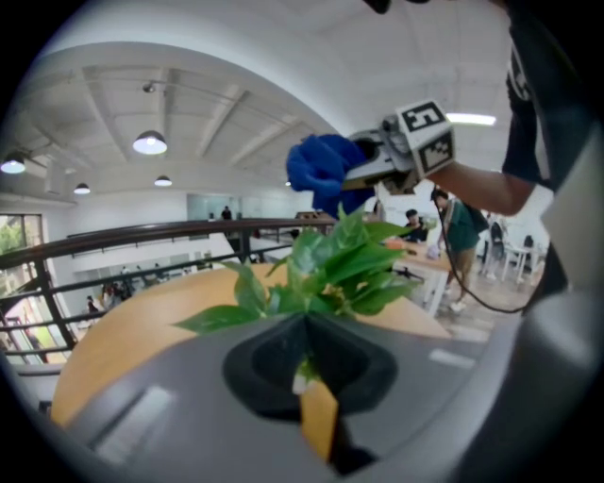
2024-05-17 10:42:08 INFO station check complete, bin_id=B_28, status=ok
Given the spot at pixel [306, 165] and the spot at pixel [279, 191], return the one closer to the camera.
For the spot at pixel [306, 165] versus the spot at pixel [279, 191], closer to the camera is the spot at pixel [306, 165].

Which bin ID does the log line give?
B_28

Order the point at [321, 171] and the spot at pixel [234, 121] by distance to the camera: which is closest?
Between the point at [321, 171] and the spot at pixel [234, 121], the one more in the foreground is the point at [321, 171].

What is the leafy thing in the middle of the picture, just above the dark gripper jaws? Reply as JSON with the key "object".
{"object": "green plant"}

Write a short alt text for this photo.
A wide-angle view from a gripper at a wooden table, with people in a large white room behind.

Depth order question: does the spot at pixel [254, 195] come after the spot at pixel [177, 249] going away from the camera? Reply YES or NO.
YES.

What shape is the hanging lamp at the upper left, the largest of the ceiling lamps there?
It is shaped like a dome.

